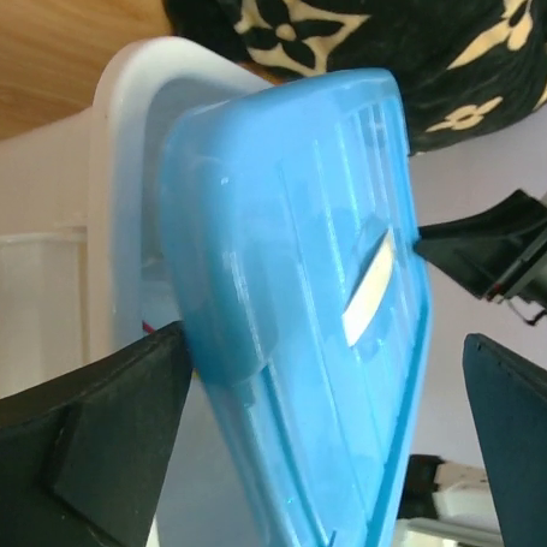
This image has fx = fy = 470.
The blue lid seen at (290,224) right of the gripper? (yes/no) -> No
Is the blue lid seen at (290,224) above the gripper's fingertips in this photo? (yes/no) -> Yes
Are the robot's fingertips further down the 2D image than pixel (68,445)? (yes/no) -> No
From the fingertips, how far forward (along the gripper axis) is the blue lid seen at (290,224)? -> ~4.7 cm
